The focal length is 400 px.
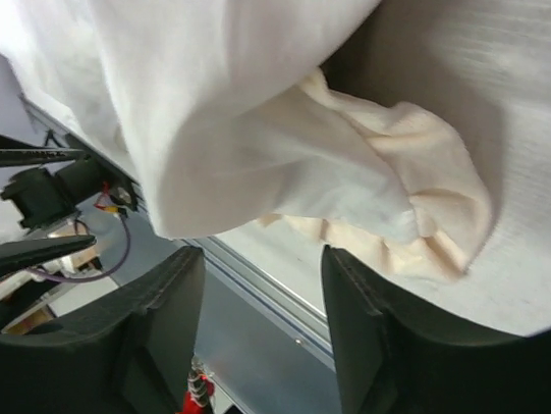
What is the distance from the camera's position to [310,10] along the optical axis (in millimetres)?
124

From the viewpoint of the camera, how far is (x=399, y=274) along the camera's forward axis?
283 millimetres

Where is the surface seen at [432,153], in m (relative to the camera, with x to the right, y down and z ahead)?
(0.070, -0.024, 0.180)

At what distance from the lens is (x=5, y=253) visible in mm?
197

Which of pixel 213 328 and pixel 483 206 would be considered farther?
pixel 213 328

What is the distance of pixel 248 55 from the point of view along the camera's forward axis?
4.92 inches

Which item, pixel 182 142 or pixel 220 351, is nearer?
pixel 182 142

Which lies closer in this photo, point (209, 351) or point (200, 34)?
point (200, 34)

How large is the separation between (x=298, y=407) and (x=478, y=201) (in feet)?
1.618

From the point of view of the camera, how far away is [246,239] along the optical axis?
0.422 m

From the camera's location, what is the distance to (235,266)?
47.9 centimetres

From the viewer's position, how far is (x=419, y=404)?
0.201 feet

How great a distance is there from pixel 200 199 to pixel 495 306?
18.6 cm

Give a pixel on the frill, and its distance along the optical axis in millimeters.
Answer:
[422,229], 239 millimeters

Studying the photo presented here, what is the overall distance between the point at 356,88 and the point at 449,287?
139mm

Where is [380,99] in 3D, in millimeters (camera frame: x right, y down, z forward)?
(57, -59, 219)

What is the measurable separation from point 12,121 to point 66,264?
0.402 m

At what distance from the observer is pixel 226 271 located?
0.508m
